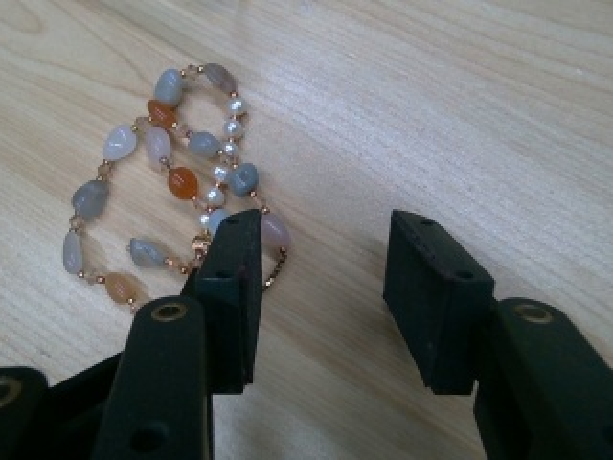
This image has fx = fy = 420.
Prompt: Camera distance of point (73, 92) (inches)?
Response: 5 inches

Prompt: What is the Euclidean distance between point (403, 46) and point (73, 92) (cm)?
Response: 10 centimetres

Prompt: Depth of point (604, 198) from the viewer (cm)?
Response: 11 centimetres

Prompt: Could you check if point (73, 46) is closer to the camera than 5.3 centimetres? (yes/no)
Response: no

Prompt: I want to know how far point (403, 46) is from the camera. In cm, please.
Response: 13 centimetres

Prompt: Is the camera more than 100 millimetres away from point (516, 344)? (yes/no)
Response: no

